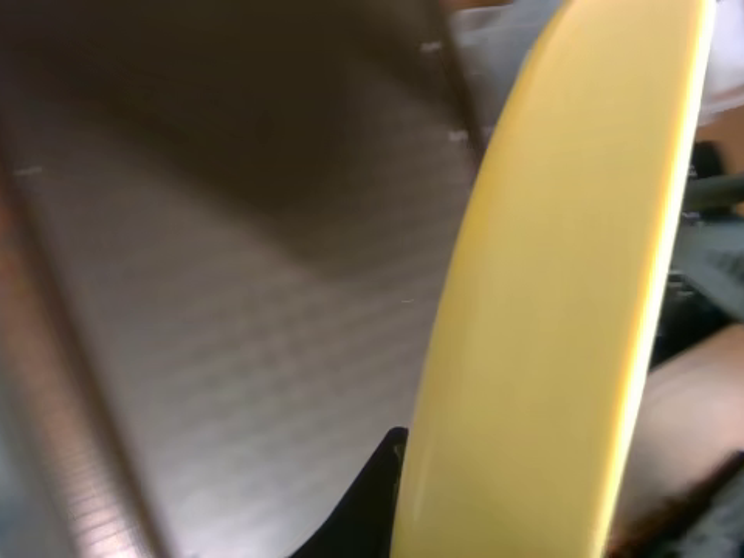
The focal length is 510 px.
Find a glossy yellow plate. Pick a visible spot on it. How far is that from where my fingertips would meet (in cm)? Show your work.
Where the fingertips would meet: at (437, 457), depth ~ 9.5 cm
Glossy yellow plate: at (533, 380), depth ~ 5.9 cm
Forward = object depth - fingertip depth = 5.9 - 9.5 = -3.6 cm
Right of the fingertips ~ 1.2 cm
Down from the fingertips ~ -2.2 cm
Straight-line distance = sqrt(forward**2 + right**2 + down**2) = sqrt((-3.6)**2 + 1.2**2 + (-2.2)**2) = 4.4 cm
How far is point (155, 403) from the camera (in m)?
0.274
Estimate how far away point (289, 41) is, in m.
0.324
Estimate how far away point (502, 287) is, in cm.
6.4
